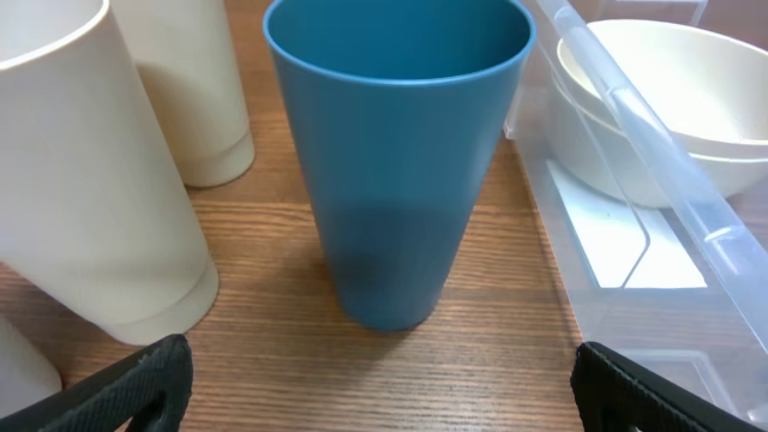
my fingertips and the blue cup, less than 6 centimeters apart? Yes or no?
no
